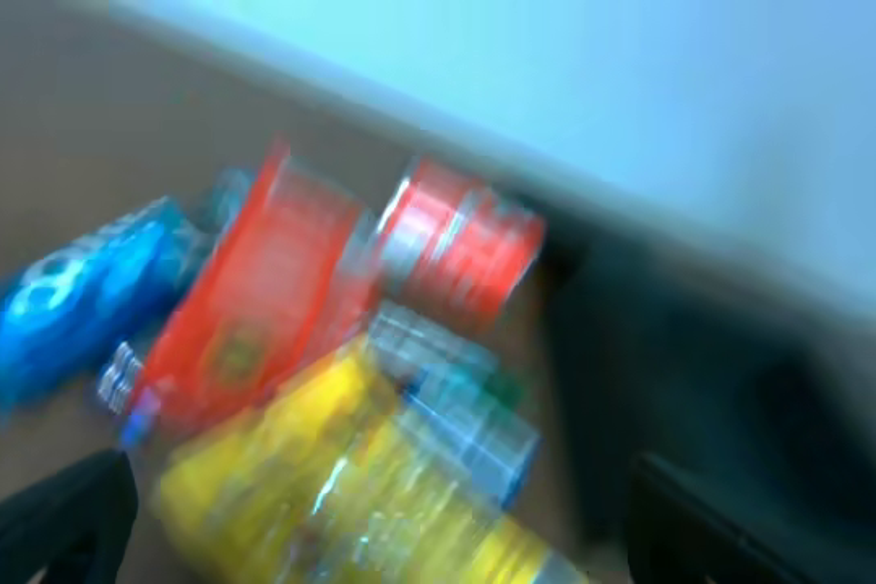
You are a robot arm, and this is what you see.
The side offset from the fingertips to the blue packet at pixel 38,330 works out to 14.3 centimeters left.
The straight-line distance between the gripper tips and the can at pixel 459,237 is 27.2 centimeters.
Along where the gripper points, the separation between its tips and the blue packet at pixel 38,330 is 12.4 centimeters.
